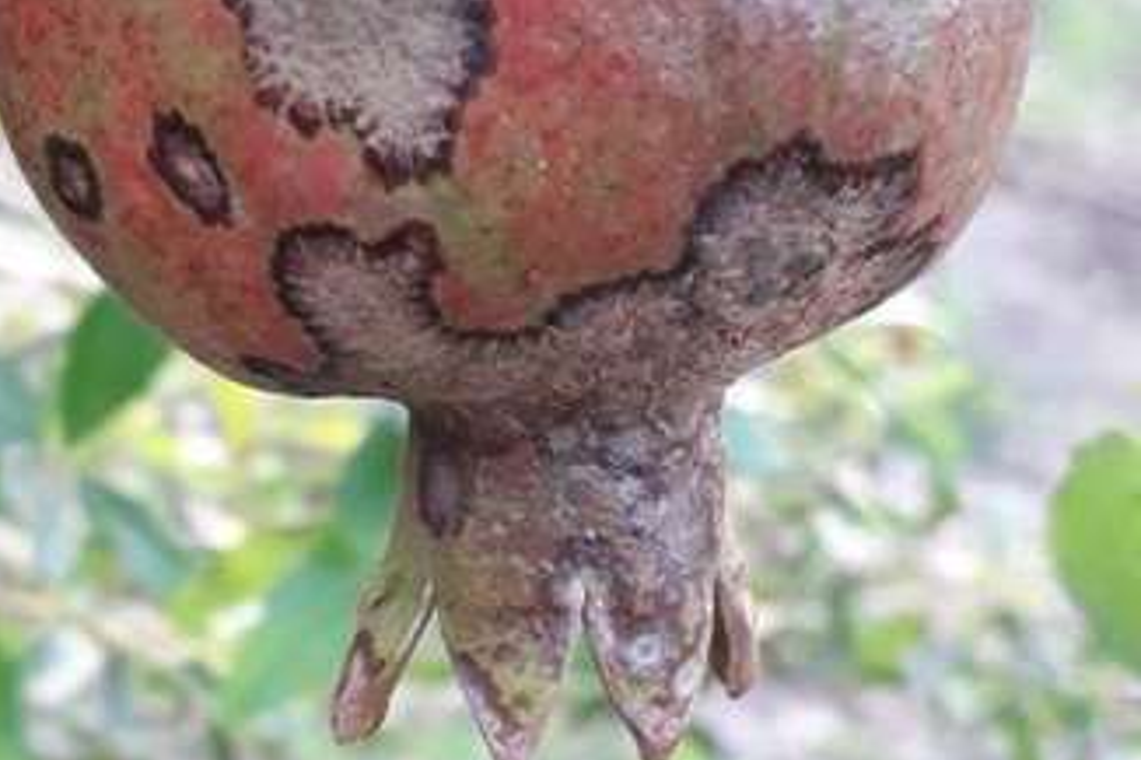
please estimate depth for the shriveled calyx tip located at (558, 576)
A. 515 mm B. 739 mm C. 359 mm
C. 359 mm
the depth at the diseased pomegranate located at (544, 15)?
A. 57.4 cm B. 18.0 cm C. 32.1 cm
C. 32.1 cm
